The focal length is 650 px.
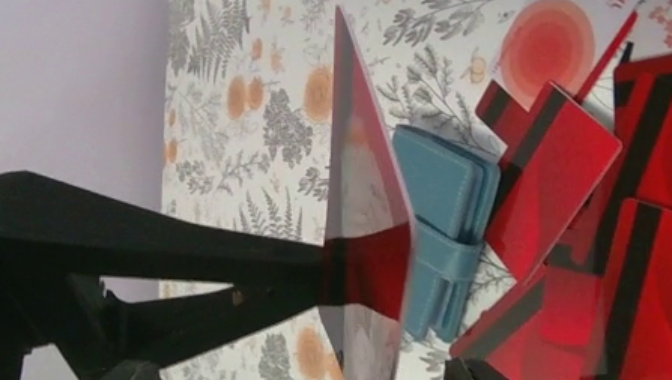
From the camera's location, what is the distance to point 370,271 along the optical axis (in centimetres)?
13.1

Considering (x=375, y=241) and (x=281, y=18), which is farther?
(x=281, y=18)

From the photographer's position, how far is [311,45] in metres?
0.493

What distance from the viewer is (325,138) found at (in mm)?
476

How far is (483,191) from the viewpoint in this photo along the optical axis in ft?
1.109

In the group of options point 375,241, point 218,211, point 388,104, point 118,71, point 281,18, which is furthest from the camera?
point 118,71

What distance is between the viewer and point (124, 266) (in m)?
0.139

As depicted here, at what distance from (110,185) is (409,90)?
0.506m

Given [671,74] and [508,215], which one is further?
[508,215]

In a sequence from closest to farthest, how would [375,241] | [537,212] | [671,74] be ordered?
[375,241] < [671,74] < [537,212]

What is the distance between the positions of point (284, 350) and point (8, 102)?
44.7cm

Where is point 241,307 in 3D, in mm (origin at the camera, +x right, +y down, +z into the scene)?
(-24, 29, 160)

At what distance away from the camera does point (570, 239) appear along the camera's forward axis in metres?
0.298

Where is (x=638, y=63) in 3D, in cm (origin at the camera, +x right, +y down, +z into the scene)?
(12.5, -5.3, 27.4)

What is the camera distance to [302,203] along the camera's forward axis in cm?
50.1

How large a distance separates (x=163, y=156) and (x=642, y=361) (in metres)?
0.660

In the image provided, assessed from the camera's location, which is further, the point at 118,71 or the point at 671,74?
the point at 118,71

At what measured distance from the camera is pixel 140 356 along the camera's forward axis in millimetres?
166

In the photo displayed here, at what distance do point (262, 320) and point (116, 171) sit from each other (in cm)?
67.6

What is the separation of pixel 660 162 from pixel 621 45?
0.180 ft

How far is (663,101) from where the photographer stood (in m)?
0.264

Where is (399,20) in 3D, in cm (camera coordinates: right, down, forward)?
(3.9, -10.7, 40.7)

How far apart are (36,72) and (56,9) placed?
0.259 ft
